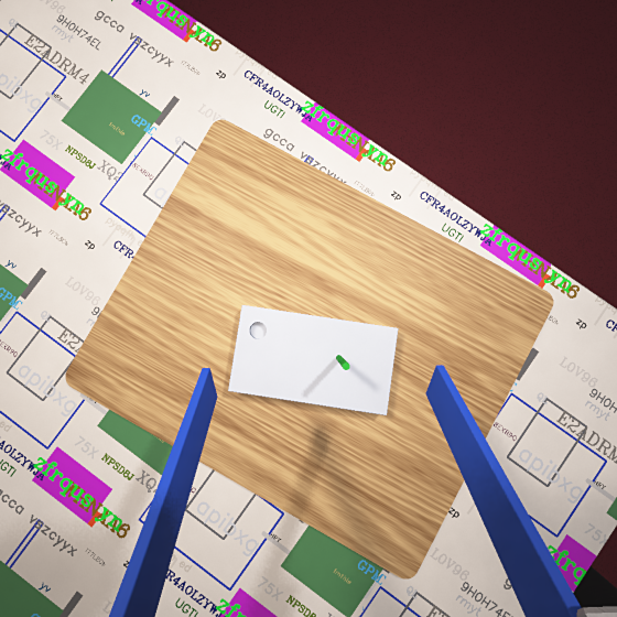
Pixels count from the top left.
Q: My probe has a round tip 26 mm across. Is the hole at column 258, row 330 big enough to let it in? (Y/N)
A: N.
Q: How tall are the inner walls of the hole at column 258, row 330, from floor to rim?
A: 5 mm.
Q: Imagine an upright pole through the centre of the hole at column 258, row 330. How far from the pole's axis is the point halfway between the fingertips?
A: 47 mm.
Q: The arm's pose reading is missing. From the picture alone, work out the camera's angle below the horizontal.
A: 87 deg.
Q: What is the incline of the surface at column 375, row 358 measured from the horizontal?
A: 0 deg.
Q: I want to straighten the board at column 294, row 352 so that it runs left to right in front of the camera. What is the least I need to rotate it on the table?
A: 9 deg.
